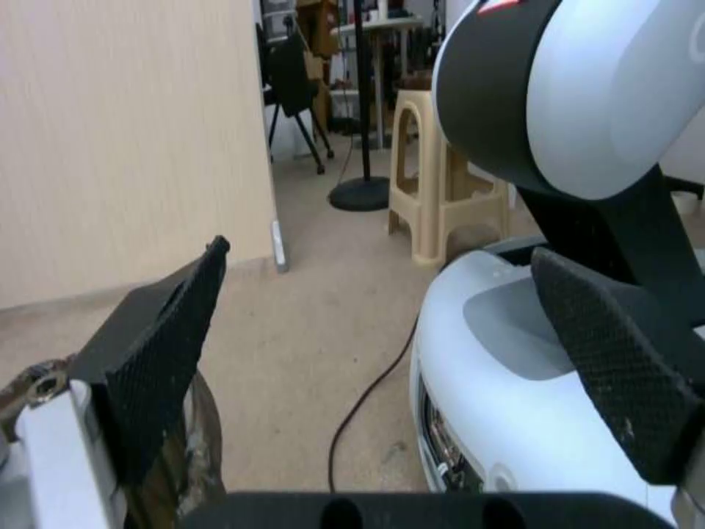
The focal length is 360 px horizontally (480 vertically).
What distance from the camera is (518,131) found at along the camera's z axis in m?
0.295

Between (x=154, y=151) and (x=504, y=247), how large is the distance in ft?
3.465

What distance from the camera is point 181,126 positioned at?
112.8 cm

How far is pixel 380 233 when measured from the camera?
1.418m

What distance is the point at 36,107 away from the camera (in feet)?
3.360

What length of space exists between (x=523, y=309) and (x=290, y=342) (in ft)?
1.903

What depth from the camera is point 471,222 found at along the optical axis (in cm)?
115.6

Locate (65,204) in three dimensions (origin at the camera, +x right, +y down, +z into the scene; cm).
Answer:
(-90.5, -14.1, 110.1)

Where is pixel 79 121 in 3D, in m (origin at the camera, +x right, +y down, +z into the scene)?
(-0.827, -0.322, 1.057)

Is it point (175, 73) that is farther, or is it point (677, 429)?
point (175, 73)

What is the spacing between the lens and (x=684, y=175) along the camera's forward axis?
1.419m

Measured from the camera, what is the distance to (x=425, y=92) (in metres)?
1.068

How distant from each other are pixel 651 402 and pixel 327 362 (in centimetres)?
76.8

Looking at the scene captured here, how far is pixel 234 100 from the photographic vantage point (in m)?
1.147

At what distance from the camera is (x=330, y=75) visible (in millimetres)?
3721

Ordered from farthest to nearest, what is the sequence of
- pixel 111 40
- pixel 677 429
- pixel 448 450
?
pixel 111 40
pixel 448 450
pixel 677 429

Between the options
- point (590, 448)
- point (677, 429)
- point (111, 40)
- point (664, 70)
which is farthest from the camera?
point (111, 40)

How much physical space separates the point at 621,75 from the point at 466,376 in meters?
0.266

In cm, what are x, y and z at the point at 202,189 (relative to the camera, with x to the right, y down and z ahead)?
(-51.0, -18.9, 118.8)

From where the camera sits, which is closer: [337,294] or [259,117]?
[337,294]

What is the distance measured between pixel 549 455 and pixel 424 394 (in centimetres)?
20.9

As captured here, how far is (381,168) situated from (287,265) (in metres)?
1.180

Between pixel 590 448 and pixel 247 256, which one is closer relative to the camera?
pixel 590 448
